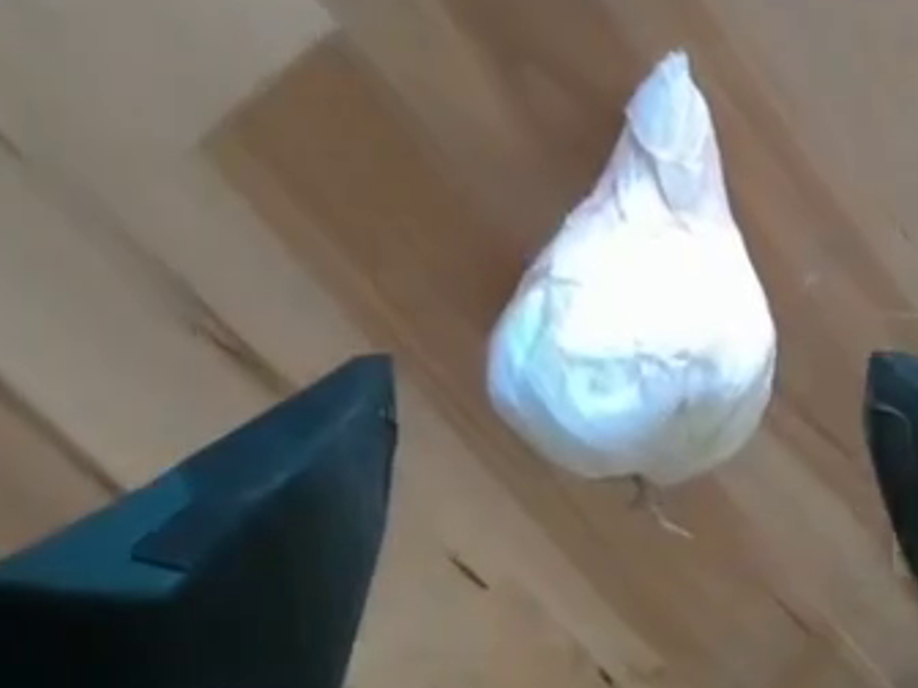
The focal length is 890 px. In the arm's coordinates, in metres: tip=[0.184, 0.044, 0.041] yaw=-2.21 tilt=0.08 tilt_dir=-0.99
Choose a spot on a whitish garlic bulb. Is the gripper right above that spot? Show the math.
Whitish garlic bulb: pixel (635, 337)
Spot straight below the gripper: (637, 342)
Gap right in the image: about 0.000 m
Gap up in the image: about 0.000 m
Image right, in the arm's axes = (cos(yaw), sin(yaw)) = (cos(-2.21), sin(-2.21)) = (-0.597, -0.803)
Image up, in the arm's axes = (-sin(yaw), cos(yaw)) = (0.803, -0.597)
Move = gap right * image right + gap up * image up = 0.000 * (-0.597, -0.803) + 0.000 * (0.803, -0.597) = (0.000, 0.000) m
New position = tip + move = (0.184, 0.044) + (0.000, 0.000) = (0.184, 0.044) m
Length of the move = sqrt(0.000^2 + 0.000^2) = 0.000 m
Lined up (within 0.02 m)? 0.000 < 0.02, so yes
